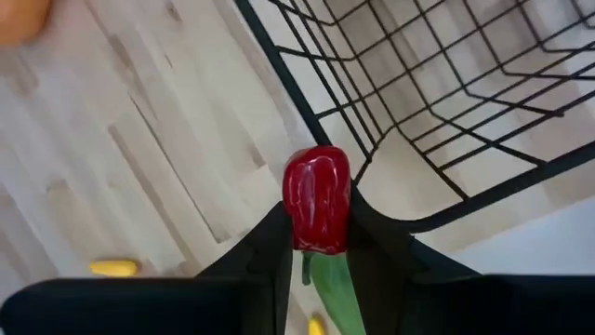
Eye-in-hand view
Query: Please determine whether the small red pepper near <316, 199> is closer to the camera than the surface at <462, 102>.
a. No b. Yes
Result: b
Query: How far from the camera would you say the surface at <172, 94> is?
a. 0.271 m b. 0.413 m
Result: a
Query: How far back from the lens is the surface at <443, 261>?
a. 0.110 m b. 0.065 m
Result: b
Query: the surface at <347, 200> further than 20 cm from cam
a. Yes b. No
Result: b
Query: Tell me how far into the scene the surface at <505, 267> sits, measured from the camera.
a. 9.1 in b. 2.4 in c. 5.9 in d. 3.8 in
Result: a
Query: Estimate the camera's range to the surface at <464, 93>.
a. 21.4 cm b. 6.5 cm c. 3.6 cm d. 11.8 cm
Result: a
